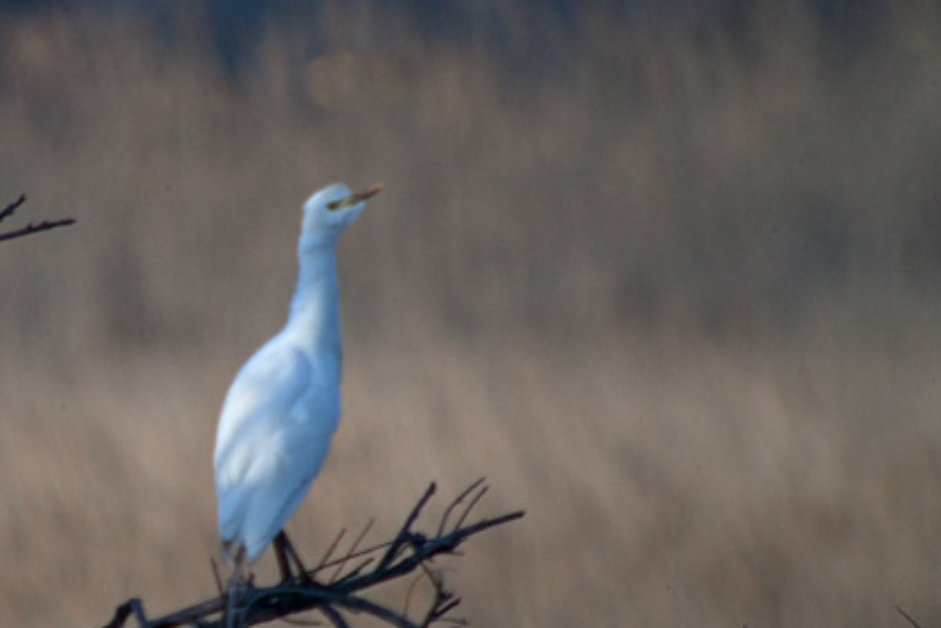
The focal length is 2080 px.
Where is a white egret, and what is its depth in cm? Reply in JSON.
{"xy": [284, 397], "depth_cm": 212.7}
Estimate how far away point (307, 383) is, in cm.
214.8
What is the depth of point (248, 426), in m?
2.113
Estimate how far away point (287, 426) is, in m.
2.107
